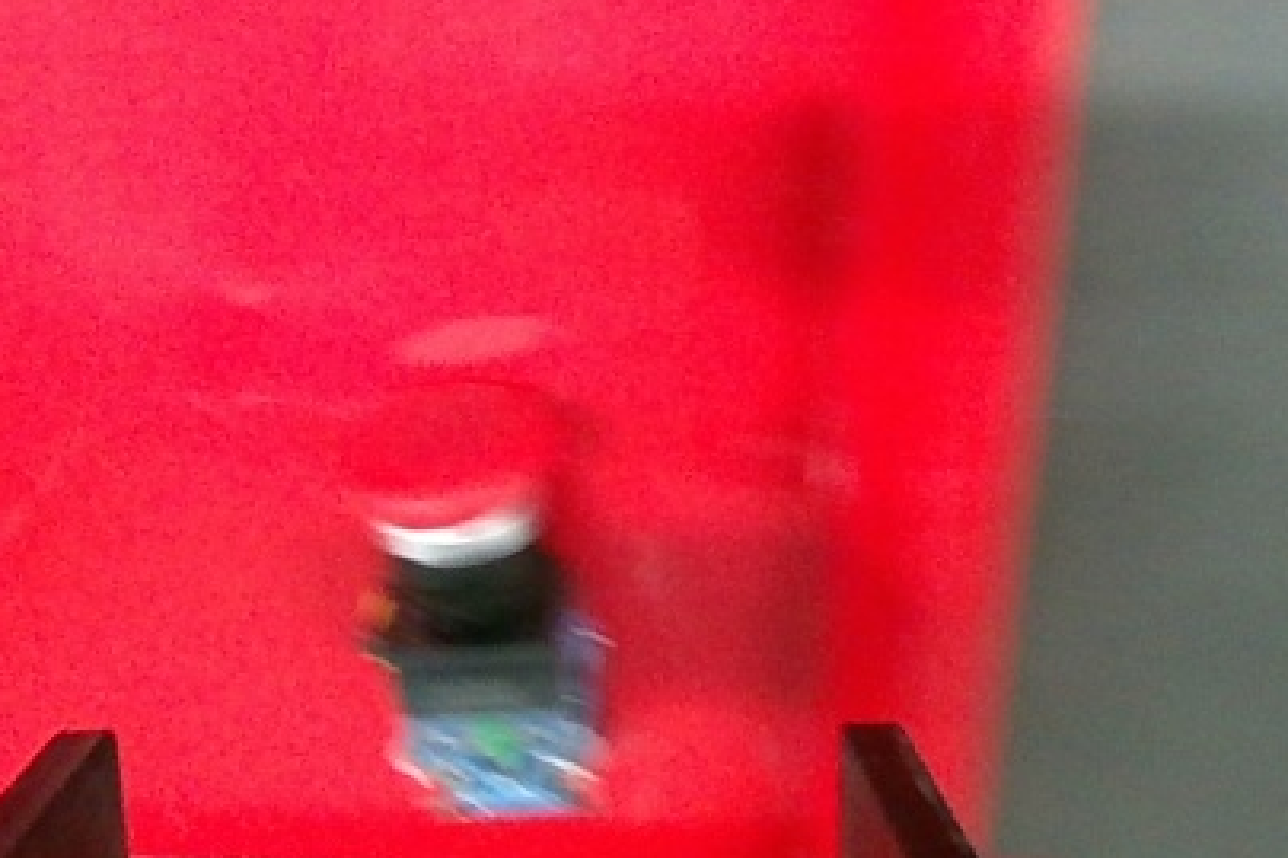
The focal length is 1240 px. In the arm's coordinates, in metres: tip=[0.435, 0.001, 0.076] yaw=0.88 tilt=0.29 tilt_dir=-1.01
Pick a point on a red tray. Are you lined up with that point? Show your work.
Red tray: at (141, 11)
Spot straight below the gripper: (533, 588)
Error right in the picture ≈ -0.065 m
Error up in the picture ≈ 0.096 m
Picture right, in the arm's axes = (cos(yaw), sin(yaw)) = (cos(0.88), sin(0.88)) = (0.637, 0.771)
Picture up, in the arm's axes = (-sin(yaw), cos(yaw)) = (-0.771, 0.637)
Move = error right · picture right + error up · picture up = -0.065 · (0.637, 0.771) + 0.096 · (-0.771, 0.637) = (-0.115, 0.011) m
Goal = tip + move = (0.435, 0.001) + (-0.115, 0.011) = (0.320, 0.012) m
Distance to move = √((-0.115)² + 0.011²) = 0.116 m
Lined up (within 0.02 m)? 0.116 ≥ 0.02, so no
